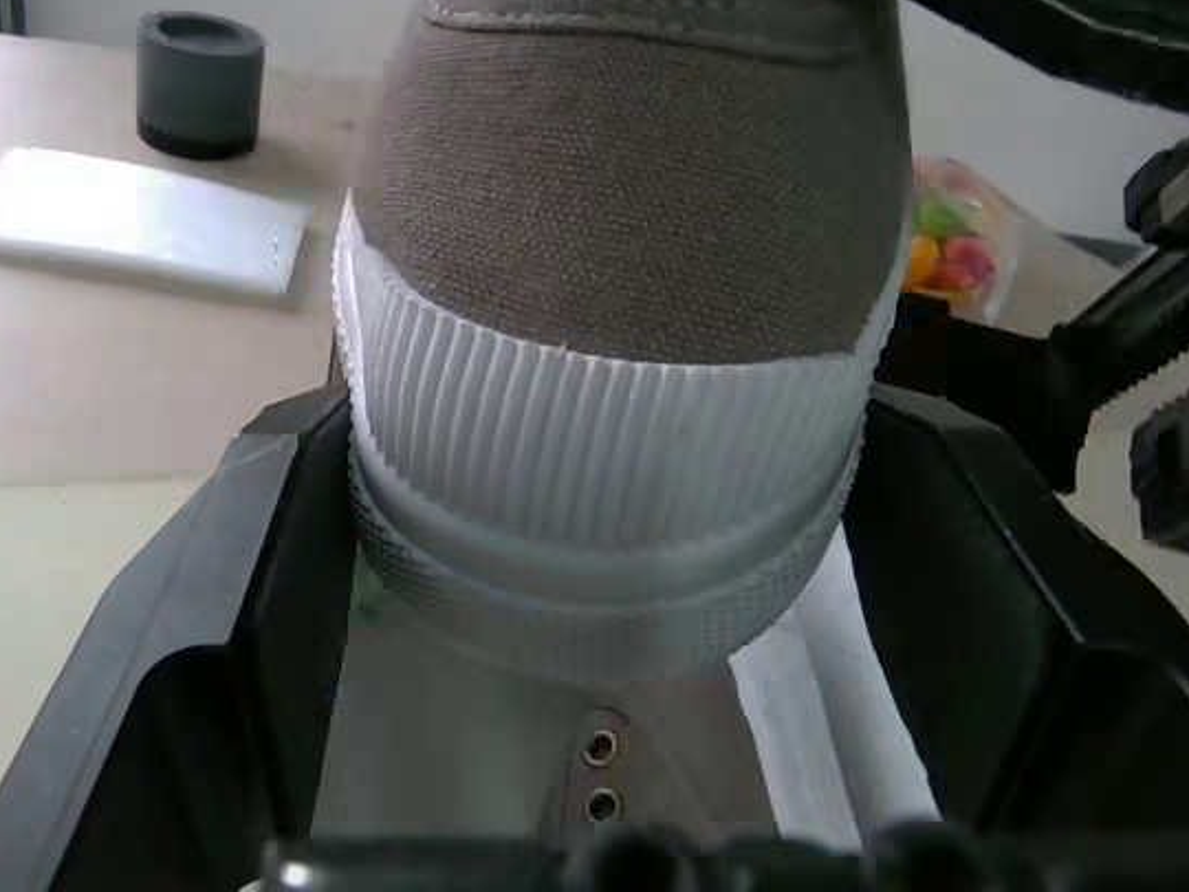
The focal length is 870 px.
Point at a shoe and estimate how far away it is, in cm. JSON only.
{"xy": [619, 254], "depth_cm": 6.6}
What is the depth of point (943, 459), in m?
0.075
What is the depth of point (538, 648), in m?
0.078
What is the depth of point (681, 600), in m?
0.074
